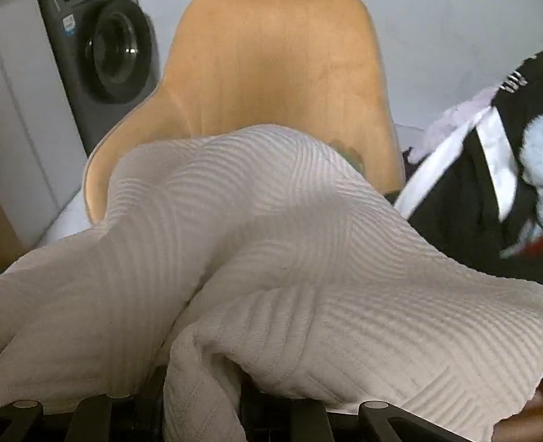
Work out how far the spot at pixel (479,336) is from the camera's viewpoint. [inches]
Answer:
4.0
Please compare the spot at pixel (366,164) and the spot at pixel (46,62) and say which is nearer to the camera.
Answer:
spot at pixel (366,164)
quick check: the spot at pixel (524,127) or the spot at pixel (394,422) closer to cam?
Answer:
spot at pixel (394,422)
What's the distance to the spot at pixel (34,375) from the camera position? [inches]
Answer:
3.5
How far does the spot at pixel (366,164) sit from the spot at pixel (524,127)? [inches]
Answer:
11.6
